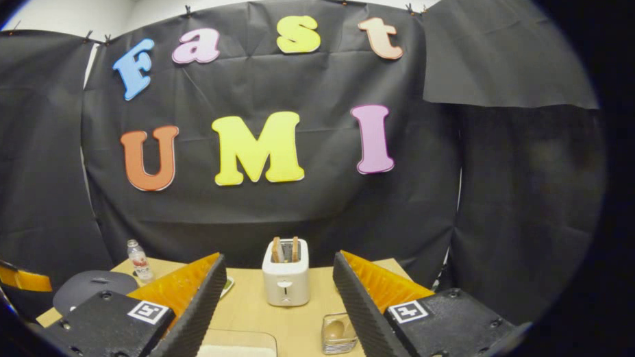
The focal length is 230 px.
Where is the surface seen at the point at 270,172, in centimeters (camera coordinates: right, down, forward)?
(-18.4, -2.7, 86.4)

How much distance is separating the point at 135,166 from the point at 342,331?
102.0cm

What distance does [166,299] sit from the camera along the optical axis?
0.230 feet

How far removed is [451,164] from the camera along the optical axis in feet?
3.035

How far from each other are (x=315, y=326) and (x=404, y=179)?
0.734m

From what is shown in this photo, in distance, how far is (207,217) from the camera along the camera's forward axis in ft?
2.667

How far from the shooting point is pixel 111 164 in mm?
667

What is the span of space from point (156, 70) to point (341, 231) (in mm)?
1182

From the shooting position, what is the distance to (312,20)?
0.842 m

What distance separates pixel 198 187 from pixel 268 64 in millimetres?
680

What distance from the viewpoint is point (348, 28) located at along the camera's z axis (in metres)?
0.873

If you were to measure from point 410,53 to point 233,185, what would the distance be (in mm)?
1152

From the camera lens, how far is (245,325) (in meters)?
0.440

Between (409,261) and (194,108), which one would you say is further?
(409,261)

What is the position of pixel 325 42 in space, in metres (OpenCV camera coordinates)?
(0.071, -0.728, 0.862)

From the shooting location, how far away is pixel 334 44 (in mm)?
871

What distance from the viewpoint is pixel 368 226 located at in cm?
92.2

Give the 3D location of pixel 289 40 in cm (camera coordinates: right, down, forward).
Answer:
(-9.7, -72.7, 83.5)

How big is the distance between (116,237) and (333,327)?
3.602 ft
